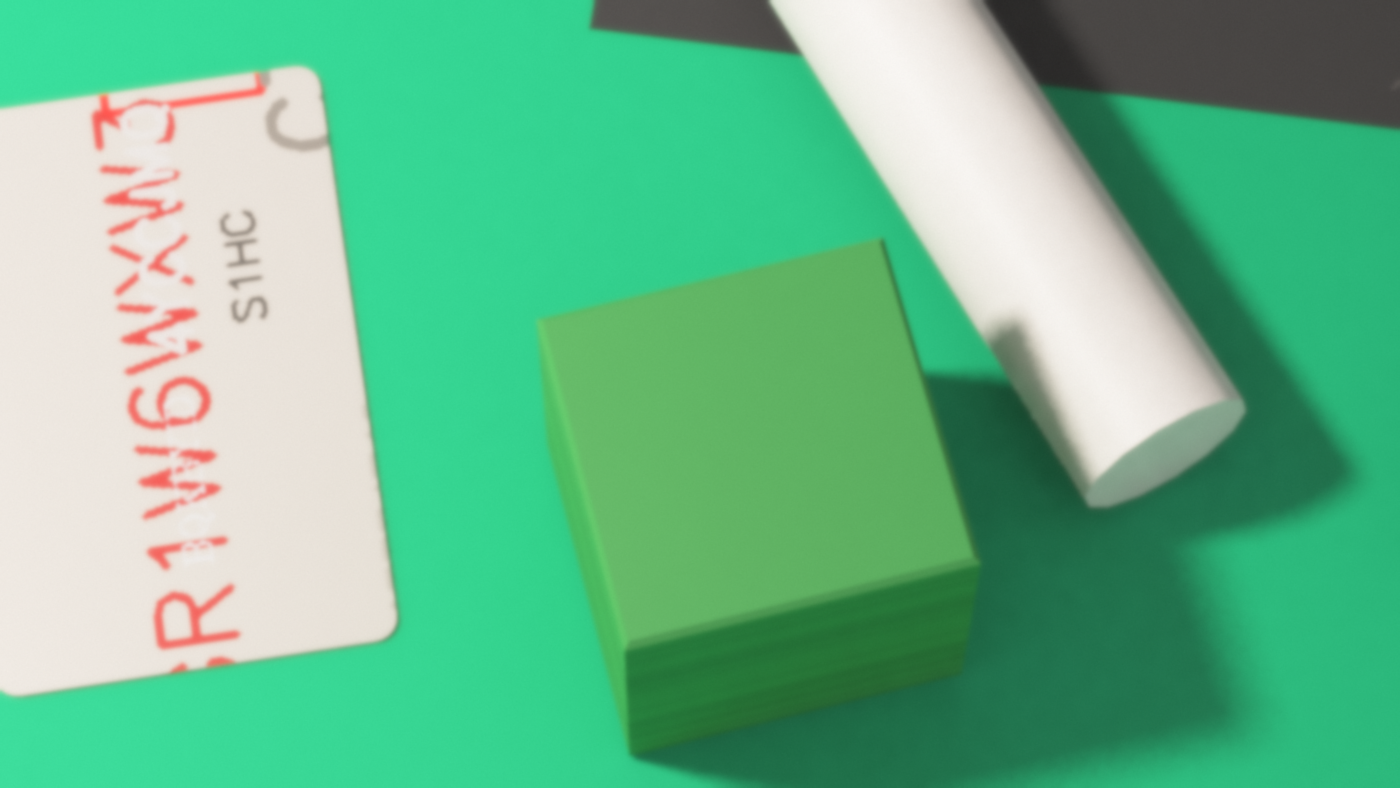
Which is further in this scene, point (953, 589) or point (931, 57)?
point (931, 57)

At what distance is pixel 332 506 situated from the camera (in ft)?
1.998

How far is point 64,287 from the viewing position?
621 millimetres

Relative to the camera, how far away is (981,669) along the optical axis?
0.602 m

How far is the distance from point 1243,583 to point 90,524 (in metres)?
0.156

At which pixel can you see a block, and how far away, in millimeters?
(758, 495), 562 millimeters

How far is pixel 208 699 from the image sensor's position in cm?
60.0

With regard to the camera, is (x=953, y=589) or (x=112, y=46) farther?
(x=112, y=46)

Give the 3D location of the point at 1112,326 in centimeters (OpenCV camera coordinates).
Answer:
(5.4, -0.9, 59.2)

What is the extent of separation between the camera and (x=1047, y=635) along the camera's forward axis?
23.75 inches

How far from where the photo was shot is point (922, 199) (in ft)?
1.989

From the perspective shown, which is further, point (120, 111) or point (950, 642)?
point (120, 111)

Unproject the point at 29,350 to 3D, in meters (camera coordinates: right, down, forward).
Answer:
(-0.092, -0.006, 0.618)

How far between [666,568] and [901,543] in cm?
2.9

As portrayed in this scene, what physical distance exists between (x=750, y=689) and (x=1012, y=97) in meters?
0.089

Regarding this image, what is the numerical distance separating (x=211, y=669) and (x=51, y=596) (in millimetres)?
24

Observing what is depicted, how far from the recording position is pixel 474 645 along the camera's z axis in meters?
0.603

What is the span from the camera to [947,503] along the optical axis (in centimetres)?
56.1
